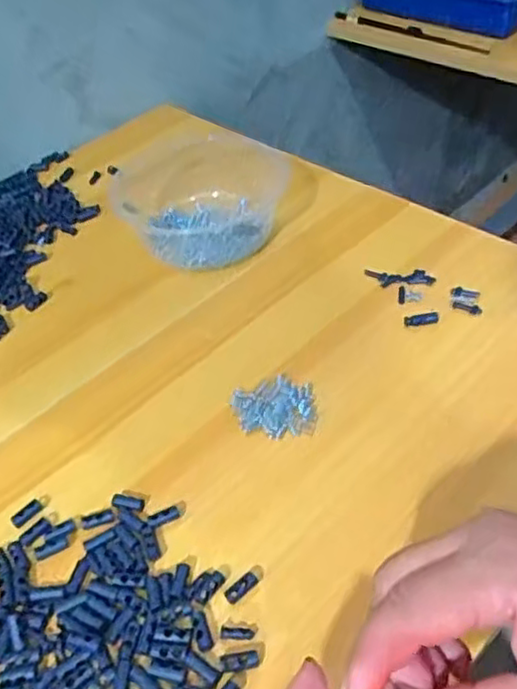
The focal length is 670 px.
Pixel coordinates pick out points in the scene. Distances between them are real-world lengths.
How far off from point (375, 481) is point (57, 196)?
1.318ft

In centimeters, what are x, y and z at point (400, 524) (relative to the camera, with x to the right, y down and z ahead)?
(7.9, 10.0, 37.0)

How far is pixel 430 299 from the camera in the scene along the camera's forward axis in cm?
48.0

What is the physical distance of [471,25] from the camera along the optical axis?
0.76 meters

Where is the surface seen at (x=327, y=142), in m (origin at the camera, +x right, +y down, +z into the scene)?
(0.115, -0.336, 1.119)

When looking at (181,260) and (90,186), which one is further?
(90,186)

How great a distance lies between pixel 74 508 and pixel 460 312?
0.29 metres

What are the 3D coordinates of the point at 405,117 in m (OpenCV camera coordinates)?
(0.234, -0.362, 1.074)

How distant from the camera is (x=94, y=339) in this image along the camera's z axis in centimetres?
48.7

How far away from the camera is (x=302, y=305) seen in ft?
1.63

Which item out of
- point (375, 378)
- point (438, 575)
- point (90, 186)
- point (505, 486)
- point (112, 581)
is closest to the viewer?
point (438, 575)

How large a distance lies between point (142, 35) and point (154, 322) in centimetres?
35.8

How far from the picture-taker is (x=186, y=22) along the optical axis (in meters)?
0.73

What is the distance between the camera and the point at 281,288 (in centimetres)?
51.0

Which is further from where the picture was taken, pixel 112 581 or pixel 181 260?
pixel 181 260

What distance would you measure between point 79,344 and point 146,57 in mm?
368

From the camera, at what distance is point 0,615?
1.116 feet

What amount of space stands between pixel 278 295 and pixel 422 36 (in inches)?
17.86

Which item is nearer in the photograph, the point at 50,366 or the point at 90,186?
the point at 50,366

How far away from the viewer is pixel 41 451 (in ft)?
1.38

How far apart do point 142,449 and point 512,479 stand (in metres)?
0.22

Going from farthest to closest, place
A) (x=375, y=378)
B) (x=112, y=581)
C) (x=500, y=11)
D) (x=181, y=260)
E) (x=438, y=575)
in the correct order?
(x=500, y=11) > (x=181, y=260) > (x=375, y=378) > (x=112, y=581) > (x=438, y=575)

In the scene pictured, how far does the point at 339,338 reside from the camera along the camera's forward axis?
0.47 metres
